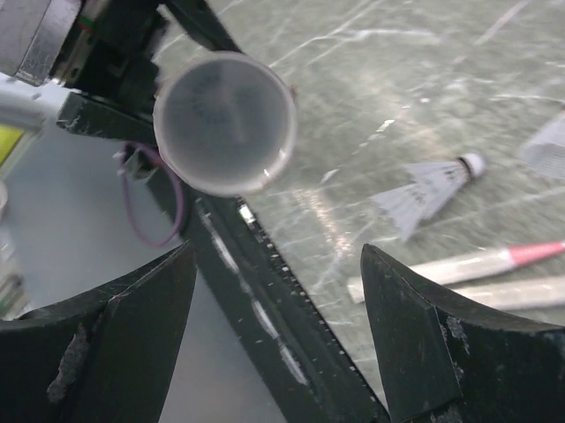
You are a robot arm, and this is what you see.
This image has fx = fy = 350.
1. Would the spot at 344,237 be more than 30 centimeters from the camera in this shot?
Yes
2. Would the spot at 24,170 be more than 180 centimeters from the camera in this shot?
No
3. Would the spot at 132,120 be more than 9.3 centimeters from the camera in this shot?
Yes
4. Would the spot at 489,35 be more than 20 centimeters from the camera in this shot?
Yes
